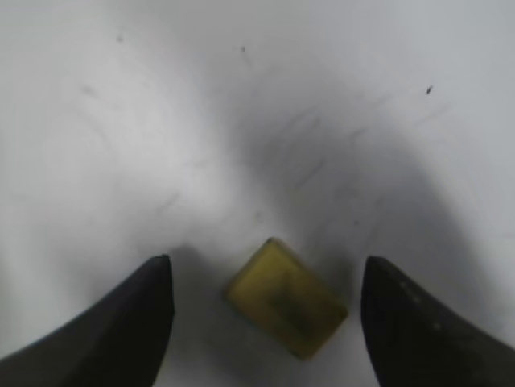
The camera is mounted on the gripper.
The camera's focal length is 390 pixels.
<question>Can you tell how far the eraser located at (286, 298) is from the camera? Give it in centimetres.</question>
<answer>11.9 centimetres</answer>
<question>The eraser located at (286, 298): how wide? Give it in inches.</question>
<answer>0.9 inches</answer>
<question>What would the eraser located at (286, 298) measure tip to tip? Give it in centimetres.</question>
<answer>3.4 centimetres</answer>
